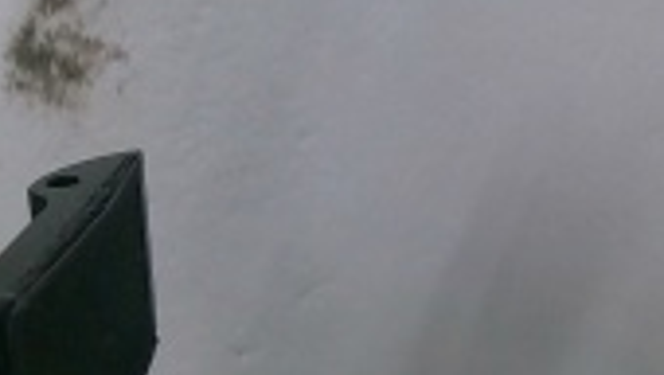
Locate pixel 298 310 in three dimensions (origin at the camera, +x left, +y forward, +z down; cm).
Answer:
(0.6, 16.7, 2.4)

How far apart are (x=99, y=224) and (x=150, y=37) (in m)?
0.08

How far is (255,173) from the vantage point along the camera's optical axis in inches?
6.44

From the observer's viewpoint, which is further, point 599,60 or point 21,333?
point 599,60

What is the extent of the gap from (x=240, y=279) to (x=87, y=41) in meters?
0.05

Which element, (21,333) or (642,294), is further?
(642,294)

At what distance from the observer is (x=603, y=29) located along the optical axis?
0.15 metres

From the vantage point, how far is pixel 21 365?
0.229 ft

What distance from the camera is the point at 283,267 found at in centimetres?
16.6

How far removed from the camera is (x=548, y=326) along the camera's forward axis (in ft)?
0.53

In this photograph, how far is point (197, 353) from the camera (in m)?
0.17

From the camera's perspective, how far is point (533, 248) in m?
0.16

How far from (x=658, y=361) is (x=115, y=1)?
12.4cm

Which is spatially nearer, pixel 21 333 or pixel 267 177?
pixel 21 333

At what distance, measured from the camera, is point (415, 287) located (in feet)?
0.54

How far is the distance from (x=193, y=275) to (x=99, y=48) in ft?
0.15

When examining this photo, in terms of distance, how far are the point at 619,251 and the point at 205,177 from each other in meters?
0.08

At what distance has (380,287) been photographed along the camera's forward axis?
6.47 inches

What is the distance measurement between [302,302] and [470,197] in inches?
1.52

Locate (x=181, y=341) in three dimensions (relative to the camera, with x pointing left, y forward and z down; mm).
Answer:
(30, 170, 31)

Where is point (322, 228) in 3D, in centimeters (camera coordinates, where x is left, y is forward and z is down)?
(0.2, 16.4, 0.8)
